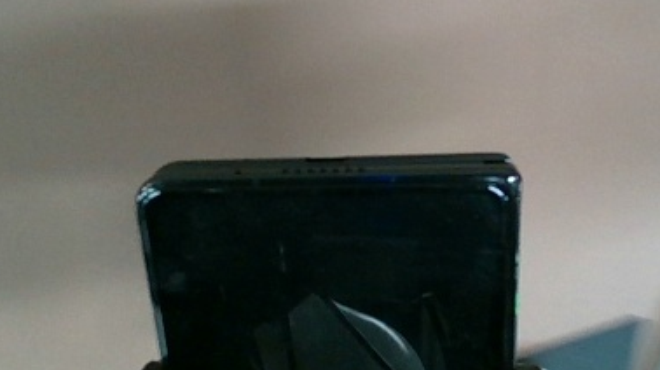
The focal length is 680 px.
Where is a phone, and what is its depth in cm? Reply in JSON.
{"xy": [336, 292], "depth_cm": 12.8}
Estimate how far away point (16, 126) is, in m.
0.262
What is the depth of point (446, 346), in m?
0.131
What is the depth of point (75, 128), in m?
0.269
